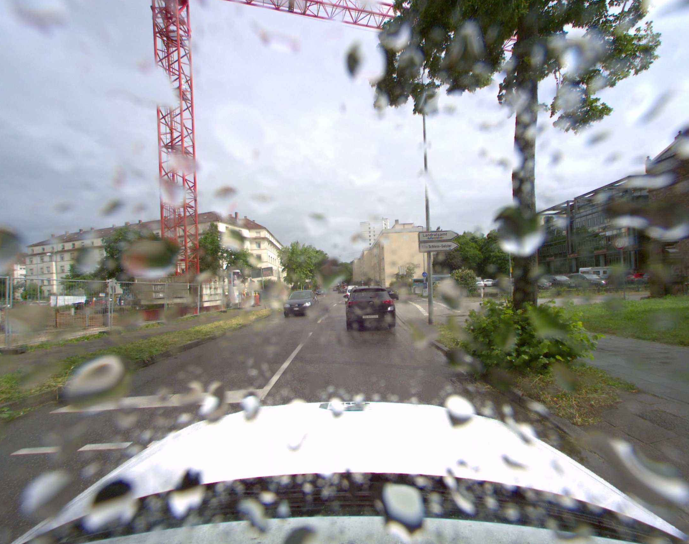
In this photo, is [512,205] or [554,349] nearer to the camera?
[554,349]

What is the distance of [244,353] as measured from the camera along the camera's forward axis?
24.3 feet

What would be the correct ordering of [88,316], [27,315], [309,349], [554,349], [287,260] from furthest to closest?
1. [287,260]
2. [27,315]
3. [88,316]
4. [309,349]
5. [554,349]

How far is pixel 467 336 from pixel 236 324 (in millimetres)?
10694

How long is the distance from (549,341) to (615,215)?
66.0 meters

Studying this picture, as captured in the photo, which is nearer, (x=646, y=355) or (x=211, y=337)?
(x=646, y=355)

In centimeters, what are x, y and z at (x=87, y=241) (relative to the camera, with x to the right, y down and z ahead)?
(-6381, -732, 7609)

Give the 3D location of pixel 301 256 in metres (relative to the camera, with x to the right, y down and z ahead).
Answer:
(-8.52, -2.85, 60.44)

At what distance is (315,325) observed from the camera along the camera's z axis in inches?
489

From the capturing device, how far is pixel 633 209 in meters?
50.5

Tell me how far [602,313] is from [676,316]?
195 centimetres

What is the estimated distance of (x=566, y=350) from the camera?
15.9 feet

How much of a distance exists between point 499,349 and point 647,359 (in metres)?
2.48

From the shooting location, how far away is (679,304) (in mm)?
10778

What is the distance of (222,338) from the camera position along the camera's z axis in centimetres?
1044

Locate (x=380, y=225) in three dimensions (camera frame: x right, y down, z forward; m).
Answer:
(1.32, -1.65, 11.41)

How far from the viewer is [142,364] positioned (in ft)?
23.0

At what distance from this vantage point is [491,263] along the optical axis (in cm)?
7797

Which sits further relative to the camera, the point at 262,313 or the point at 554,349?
the point at 262,313

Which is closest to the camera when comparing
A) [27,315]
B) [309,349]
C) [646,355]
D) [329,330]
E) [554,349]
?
[554,349]

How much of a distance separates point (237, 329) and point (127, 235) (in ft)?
111

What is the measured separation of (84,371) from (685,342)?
11.4 m

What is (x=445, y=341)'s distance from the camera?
7561 millimetres
